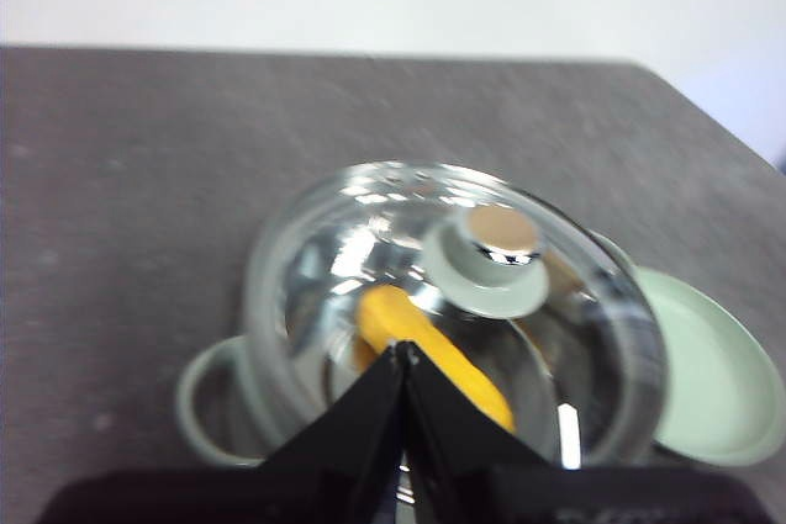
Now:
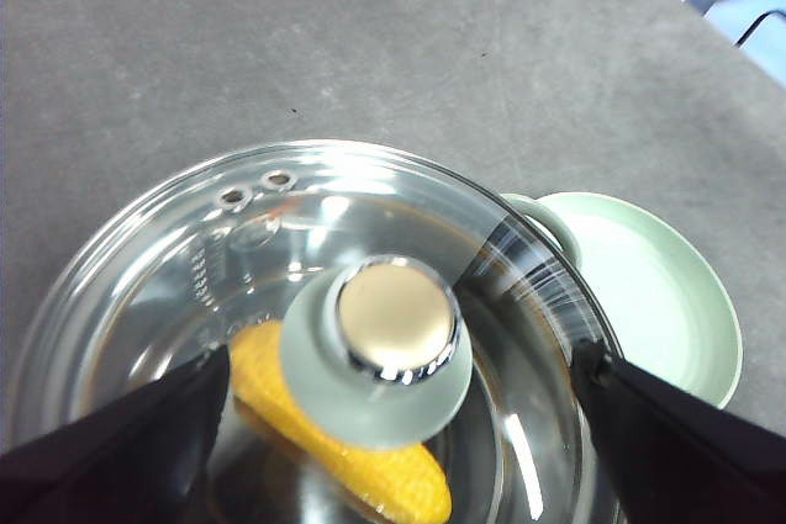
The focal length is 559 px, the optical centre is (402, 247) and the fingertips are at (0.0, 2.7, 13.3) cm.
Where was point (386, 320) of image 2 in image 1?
[495, 234]
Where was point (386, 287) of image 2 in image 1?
[496, 218]
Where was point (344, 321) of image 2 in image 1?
[471, 230]
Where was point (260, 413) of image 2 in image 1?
[373, 345]
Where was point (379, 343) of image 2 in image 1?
[491, 243]
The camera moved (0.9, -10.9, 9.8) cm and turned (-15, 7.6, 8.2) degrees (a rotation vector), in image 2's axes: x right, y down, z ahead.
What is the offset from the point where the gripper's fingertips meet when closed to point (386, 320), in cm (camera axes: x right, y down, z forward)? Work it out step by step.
Match in image 1: (495, 234)
Lens distortion: small
Without the rotation = (495, 234) rotated by (15, -7.6, -8.2) degrees = (409, 76)
Disparity in y = 76 - 320 = -244 px
Pixels from centre = 76 - 247 = -171 px
Depth = (focal length · move down - pixels from centre · move ahead) / disparity = (559 · (-10.9) - (-171) · 9.8) / (-244) = (-6093.1 - (-1675.8)) / (-244) = -4417.3 / (-244) = 18.1 cm
Right of the camera = (x - centre x) · depth / focal length = (386 - 402) · 18.1 / 559 = -0.5 cm
Down from the camera = (y - centre y) · depth / focal length = (320 - 247) · 18.1 / 559 = 2.4 cm
Offset = (right, down, depth) - fingertips = (-0.5, 2.4, 18.1) - (0.0, 2.7, 13.3) = (-0.5, -0.3, 4.8) cm
Between the fingers? no
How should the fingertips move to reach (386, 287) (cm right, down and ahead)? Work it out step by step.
Match in image 1: (496, 218)
Lens distortion: small
Without the rotation = (496, 218) rotated by (15, -7.6, -8.2) degrees = (408, 59)
Disparity in y = 59 - 287 = -228 px
Pixels from centre = 59 - 247 = -188 px
Depth = (focal length · move down - pixels from centre · move ahead) / disparity = (559 · (-10.9) - (-188) · 9.8) / (-228) = (-6093.1 - (-1842.4)) / (-228) = -4250.7 / (-228) = 18.6 cm
Right of the camera = (x - centre x) · depth / focal length = (386 - 402) · 18.6 / 559 = -0.5 cm
Down from the camera = (y - centre y) · depth / focal length = (287 - 247) · 18.6 / 559 = 1.3 cm
Offset = (right, down, depth) - fingertips = (-0.5, 1.3, 18.6) - (0.0, 2.7, 13.3) = (-0.5, -1.4, 5.3) cm
Between the fingers? no
